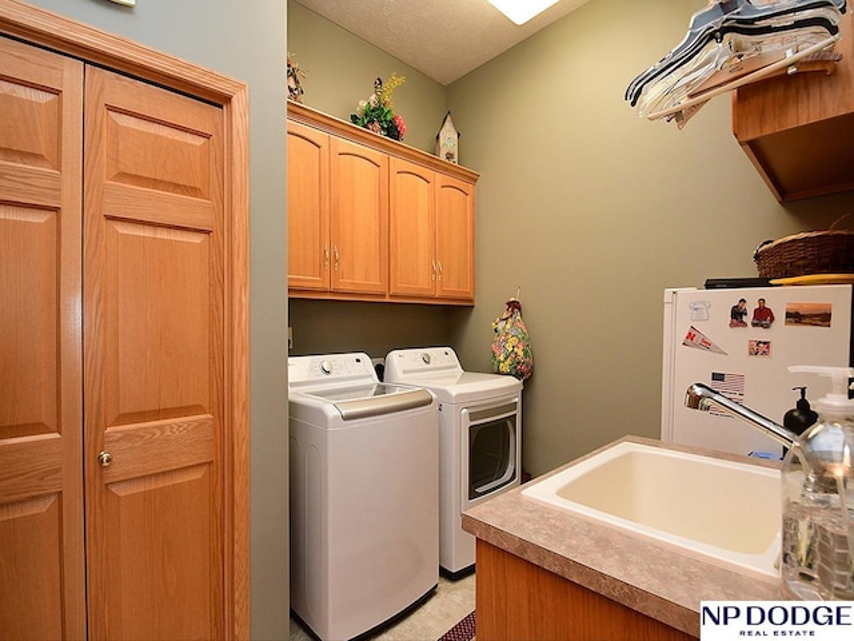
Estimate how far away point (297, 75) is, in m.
2.11
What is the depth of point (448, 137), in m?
2.96
